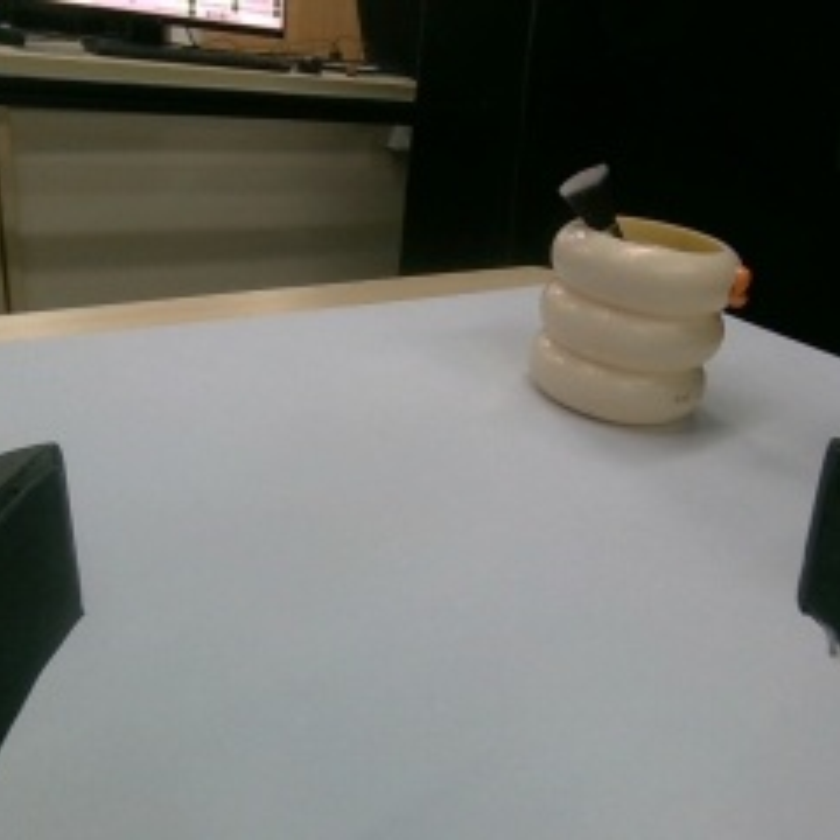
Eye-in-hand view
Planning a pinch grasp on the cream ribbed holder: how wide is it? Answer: roughly 0.097 meters
